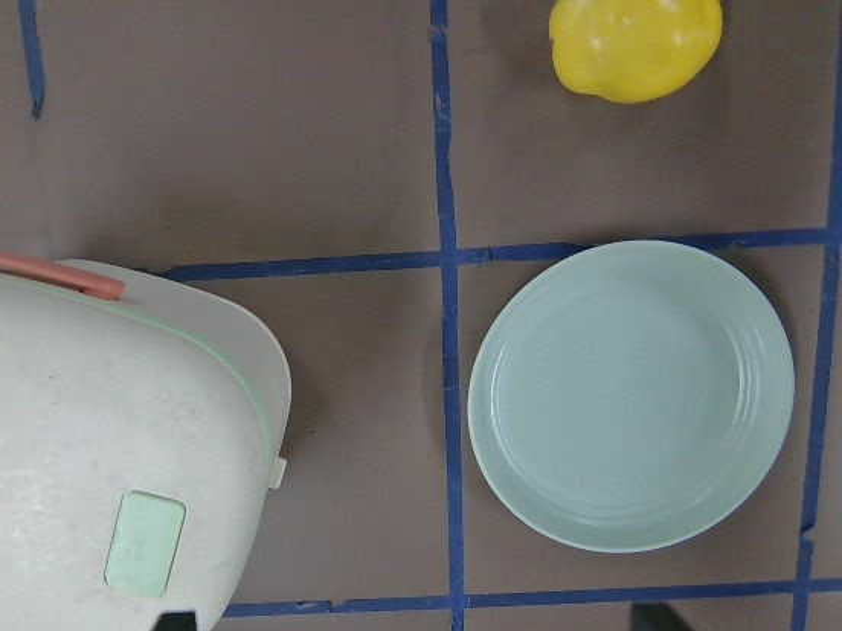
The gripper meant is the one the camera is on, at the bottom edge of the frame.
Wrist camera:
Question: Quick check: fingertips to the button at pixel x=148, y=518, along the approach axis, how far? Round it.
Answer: 5 inches

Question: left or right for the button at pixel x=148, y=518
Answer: left

